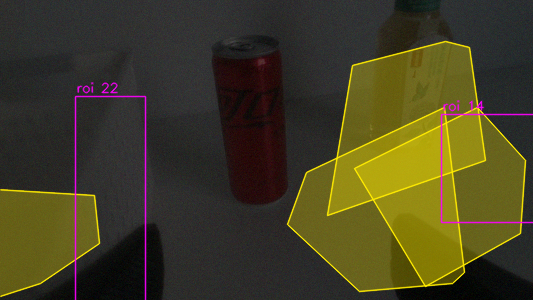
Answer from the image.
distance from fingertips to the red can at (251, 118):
0.185 meters
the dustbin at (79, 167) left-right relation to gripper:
left
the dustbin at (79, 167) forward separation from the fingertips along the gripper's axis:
0.056 meters
